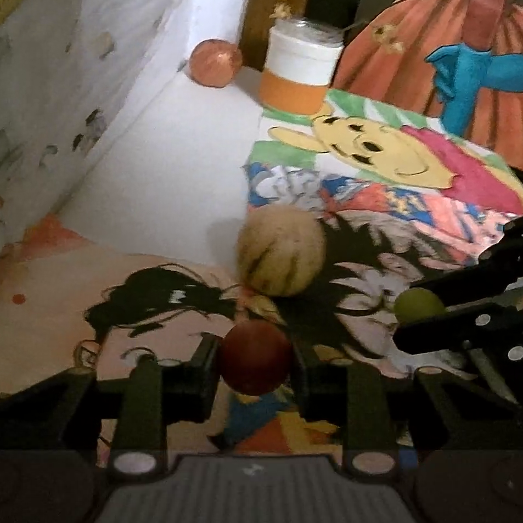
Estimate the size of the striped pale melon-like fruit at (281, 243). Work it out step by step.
True size ≈ 5.2 cm
Edge pixels: (281, 205), (281, 296)
Size in pixels = 296 - 205 = 91 px
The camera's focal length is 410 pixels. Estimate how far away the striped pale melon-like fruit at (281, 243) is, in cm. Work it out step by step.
Depth = focal length · true size / size in pixels = 410 · 5.2 / 91 = 23.4 cm
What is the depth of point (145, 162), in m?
0.323
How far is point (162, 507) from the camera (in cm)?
4.8
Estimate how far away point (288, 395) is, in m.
0.196
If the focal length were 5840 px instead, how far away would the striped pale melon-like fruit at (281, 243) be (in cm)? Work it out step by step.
Depth = focal length · true size / size in pixels = 5840 · 5.2 / 91 = 333.7 cm
